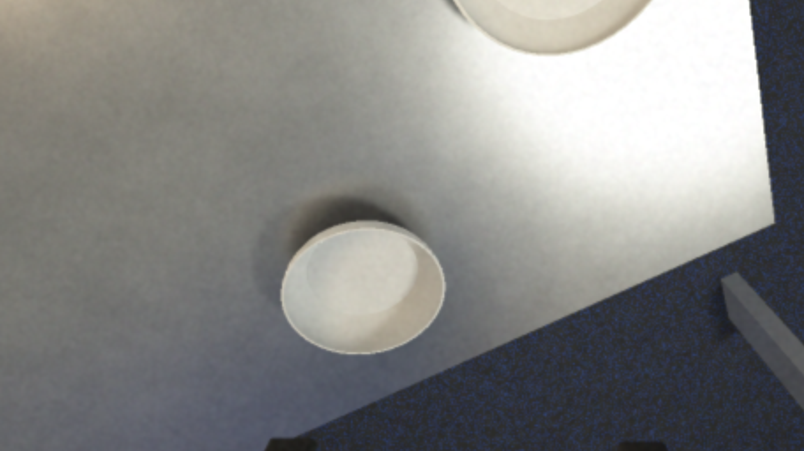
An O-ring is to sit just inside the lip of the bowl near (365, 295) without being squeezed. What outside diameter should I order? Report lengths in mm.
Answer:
112
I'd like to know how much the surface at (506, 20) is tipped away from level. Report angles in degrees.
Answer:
24
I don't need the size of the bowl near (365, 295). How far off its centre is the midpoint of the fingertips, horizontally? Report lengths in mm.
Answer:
190
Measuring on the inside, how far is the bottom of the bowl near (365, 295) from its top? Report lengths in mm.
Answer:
27
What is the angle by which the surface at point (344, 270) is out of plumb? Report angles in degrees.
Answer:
90
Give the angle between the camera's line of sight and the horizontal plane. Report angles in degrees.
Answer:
56
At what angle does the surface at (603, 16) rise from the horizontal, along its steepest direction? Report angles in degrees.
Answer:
27
